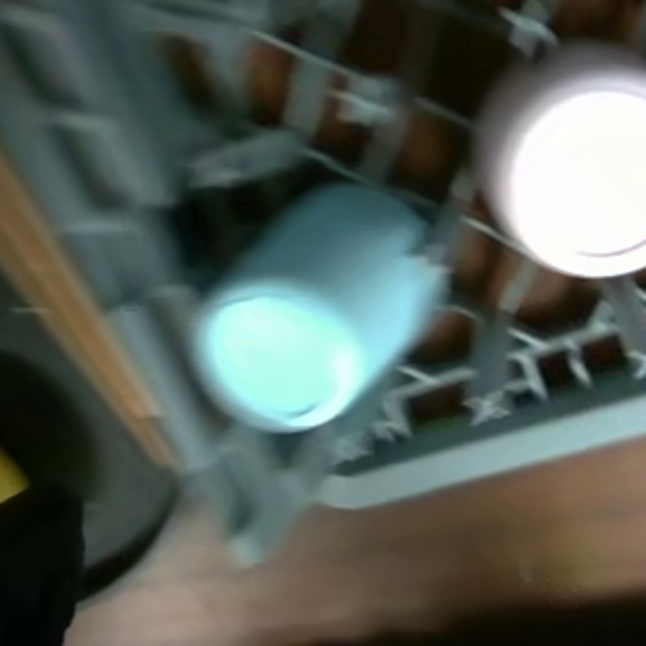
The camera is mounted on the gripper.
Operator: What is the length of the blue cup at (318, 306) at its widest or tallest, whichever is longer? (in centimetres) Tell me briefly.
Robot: The estimated length of the blue cup at (318, 306) is 10.4 cm.
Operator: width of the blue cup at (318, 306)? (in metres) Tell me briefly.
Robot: The blue cup at (318, 306) is approximately 0.063 m in width.
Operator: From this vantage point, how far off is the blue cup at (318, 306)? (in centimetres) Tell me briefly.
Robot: The blue cup at (318, 306) lies at roughly 21.0 cm from the camera.
